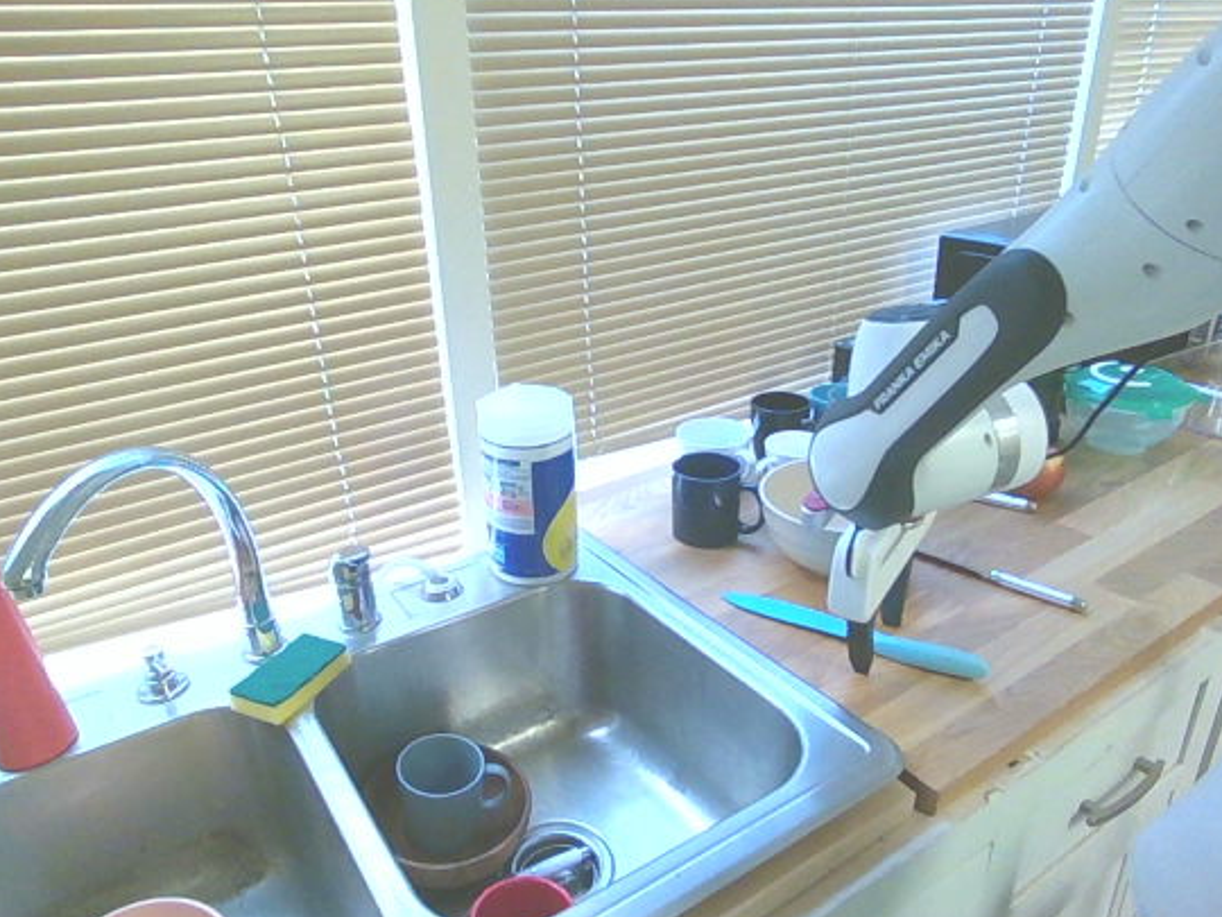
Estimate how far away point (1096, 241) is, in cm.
47.8
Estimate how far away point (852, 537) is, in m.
0.744
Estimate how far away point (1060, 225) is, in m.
0.497
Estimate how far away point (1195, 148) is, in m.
0.423
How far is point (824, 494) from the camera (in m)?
0.669
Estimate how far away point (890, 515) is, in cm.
63.8
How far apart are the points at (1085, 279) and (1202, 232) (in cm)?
5.7
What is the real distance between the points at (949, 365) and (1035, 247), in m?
0.082
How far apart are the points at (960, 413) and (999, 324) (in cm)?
6.5
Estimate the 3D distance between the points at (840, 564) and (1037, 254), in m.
0.332
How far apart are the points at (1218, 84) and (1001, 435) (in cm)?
28.2
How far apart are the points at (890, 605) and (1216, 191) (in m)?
0.560
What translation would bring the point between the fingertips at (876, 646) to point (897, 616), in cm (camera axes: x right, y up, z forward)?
2.7, 2.6, 1.8
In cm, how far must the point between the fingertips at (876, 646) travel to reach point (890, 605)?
4.6
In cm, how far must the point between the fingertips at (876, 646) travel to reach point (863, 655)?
6.0
